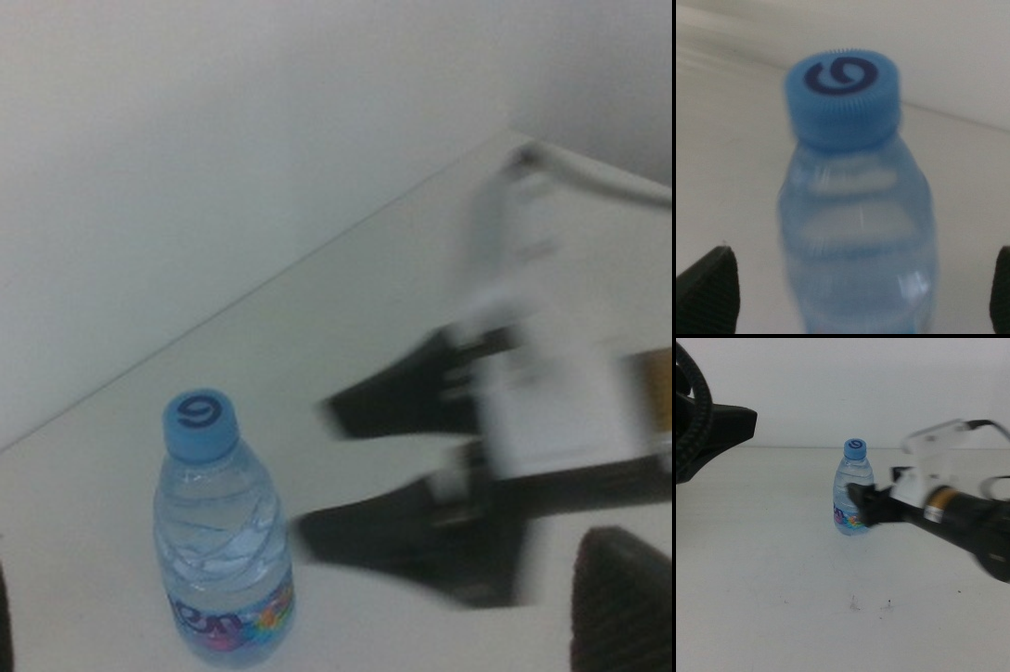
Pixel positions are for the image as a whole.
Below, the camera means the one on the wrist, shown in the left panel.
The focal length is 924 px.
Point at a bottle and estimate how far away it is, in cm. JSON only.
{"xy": [219, 541], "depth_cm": 40.9}
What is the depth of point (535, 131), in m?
0.911
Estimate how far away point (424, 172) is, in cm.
81.7
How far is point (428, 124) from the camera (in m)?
0.790
